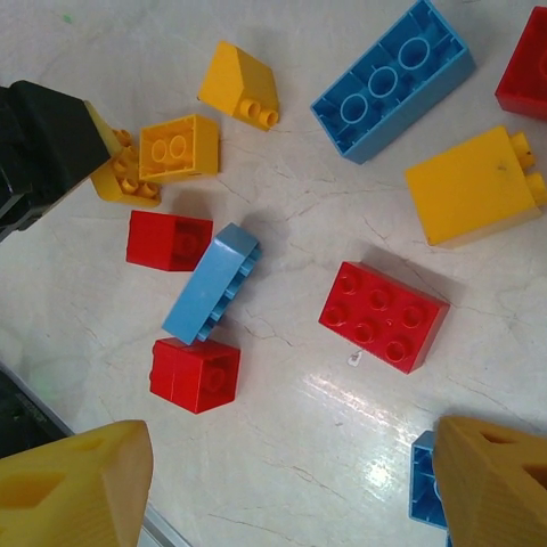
**Question:** In a left-right mirrored copy of the photo, which side of the blue brick at (419, 62) is the small red cube at (164, 242) on, left or right?
a. right
b. left
**Answer:** a. right

**Question:** If the yellow block at (473, 190) and the small red cube at (164, 242) exchange spots in this image, where does the yellow block at (473, 190) sit relative to the small red cube at (164, 242), left or right?
a. right
b. left
**Answer:** b. left

**Question:** Gripper's trailing side when heading for the blue brick at (419, 62), camera view: left or right?
a. right
b. left
**Answer:** b. left

**Question:** Dragging both straight at the camera, does the yellow block at (473, 190) reach it after the small red cube at (164, 242)?
a. yes
b. no
**Answer:** b. no

**Question:** Suppose a leash fixed at the camera lets a toy go as far as the yellow block at (473, 190) at most. Could the toy get to the small red cube at (164, 242)?
a. no
b. yes
**Answer:** a. no

